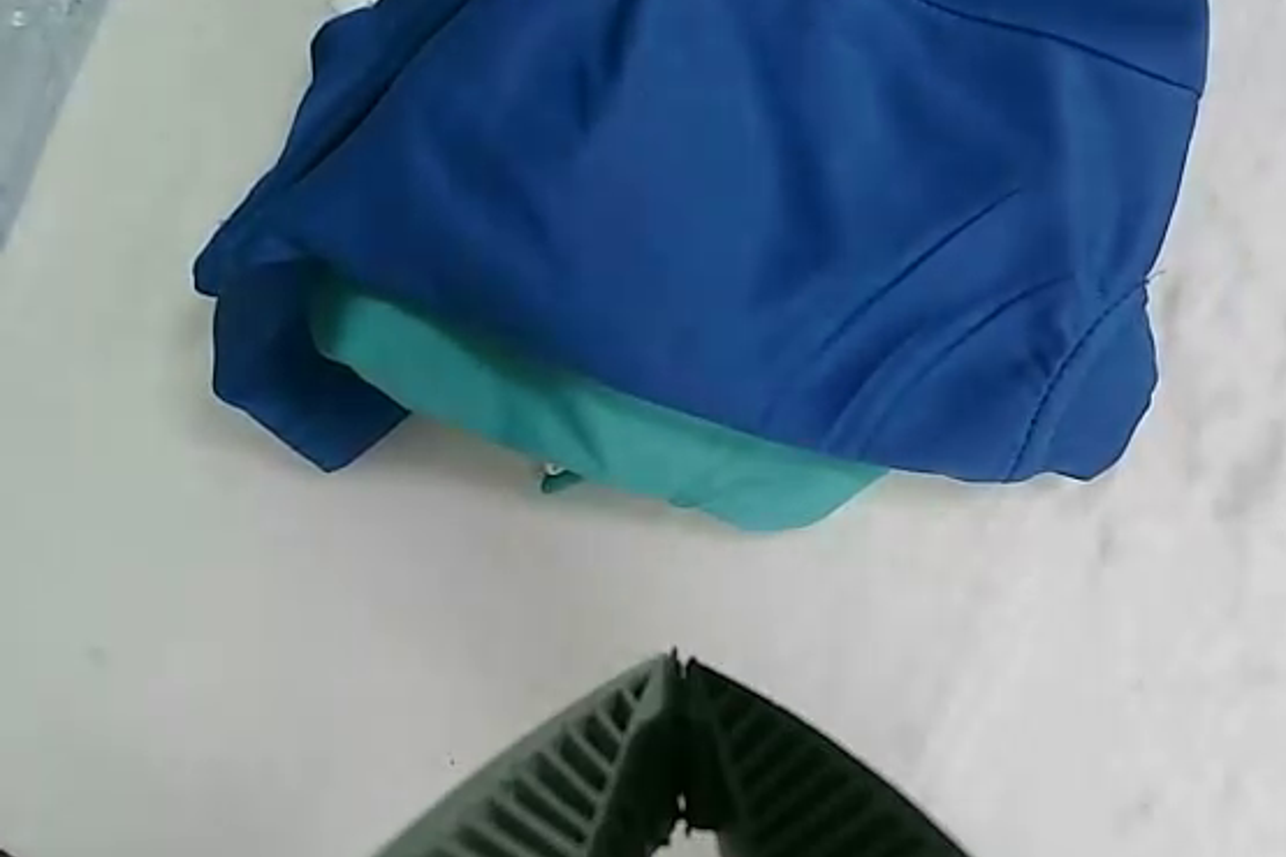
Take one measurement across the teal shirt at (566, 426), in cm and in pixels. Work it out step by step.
Actual size ≈ 13.8 cm
Opposite edges: (312, 337), (824, 517)
Apparent size = √((824 - 312)² + (517 - 337)²) = 543 px
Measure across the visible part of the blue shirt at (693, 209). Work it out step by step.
Actual size ≈ 22.8 cm
Opposite edges: (237, 209), (1171, 209)
Apparent size = 1171 - 237 = 934 px
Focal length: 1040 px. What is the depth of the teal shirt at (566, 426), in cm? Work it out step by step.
Distance from the camera = focal length × actual size / apparent size = 1040 × 13.8 / 543 = 26.4 cm
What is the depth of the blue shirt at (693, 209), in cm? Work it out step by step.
Distance from the camera = focal length × actual size / apparent size = 1040 × 22.8 / 934 = 25.4 cm
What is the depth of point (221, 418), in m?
0.337
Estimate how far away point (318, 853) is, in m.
0.314
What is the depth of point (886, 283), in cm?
25.5
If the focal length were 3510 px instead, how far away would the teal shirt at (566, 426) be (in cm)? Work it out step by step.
Distance from the camera = focal length × actual size / apparent size = 3510 × 13.8 / 543 = 89.2 cm
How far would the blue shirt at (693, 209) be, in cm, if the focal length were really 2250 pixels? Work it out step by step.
Distance from the camera = focal length × actual size / apparent size = 2250 × 22.8 / 934 = 54.9 cm
